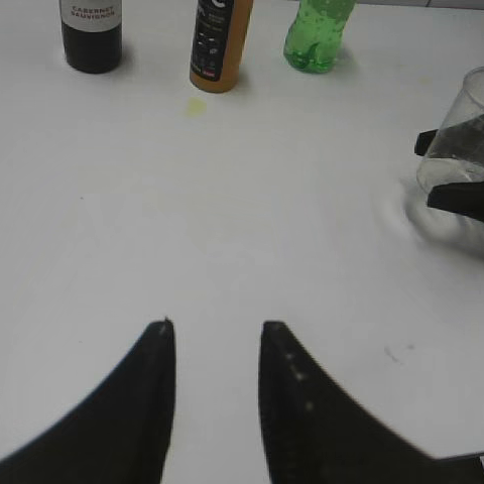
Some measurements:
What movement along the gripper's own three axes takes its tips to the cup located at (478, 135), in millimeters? 192 millimetres to the right; 7 millimetres up; 264 millimetres forward
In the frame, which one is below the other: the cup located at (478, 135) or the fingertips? the fingertips
